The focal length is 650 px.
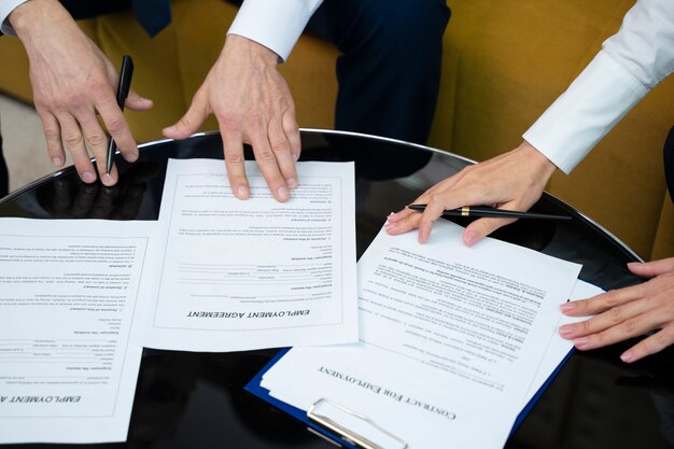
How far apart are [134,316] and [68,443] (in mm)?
154

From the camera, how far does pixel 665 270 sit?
0.73m

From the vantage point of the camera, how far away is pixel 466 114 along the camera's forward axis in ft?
4.60

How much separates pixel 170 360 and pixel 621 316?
1.53 feet

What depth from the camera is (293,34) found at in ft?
3.26

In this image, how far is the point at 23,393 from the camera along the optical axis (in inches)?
24.1

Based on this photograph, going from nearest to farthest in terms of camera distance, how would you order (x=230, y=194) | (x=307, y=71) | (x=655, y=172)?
(x=230, y=194)
(x=655, y=172)
(x=307, y=71)

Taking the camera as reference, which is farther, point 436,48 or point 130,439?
point 436,48

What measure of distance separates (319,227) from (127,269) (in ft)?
0.76

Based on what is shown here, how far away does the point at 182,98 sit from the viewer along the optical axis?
168cm

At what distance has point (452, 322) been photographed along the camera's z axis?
0.68 metres

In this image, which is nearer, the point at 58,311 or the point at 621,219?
the point at 58,311

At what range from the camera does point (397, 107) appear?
50.3 inches

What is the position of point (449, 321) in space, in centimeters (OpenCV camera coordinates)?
(12, 10, 68)

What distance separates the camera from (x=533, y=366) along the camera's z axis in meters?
0.65

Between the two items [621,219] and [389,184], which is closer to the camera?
[389,184]

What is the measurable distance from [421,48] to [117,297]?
77cm

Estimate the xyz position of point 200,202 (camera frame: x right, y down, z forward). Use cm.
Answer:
(-18, -3, 83)

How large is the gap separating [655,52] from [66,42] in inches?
30.7

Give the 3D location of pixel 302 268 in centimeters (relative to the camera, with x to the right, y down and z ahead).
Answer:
(-4, 5, 75)

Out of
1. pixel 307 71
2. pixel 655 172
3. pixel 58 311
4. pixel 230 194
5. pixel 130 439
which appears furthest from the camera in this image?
pixel 307 71

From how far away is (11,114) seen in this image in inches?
75.5

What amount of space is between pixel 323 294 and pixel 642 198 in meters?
0.82
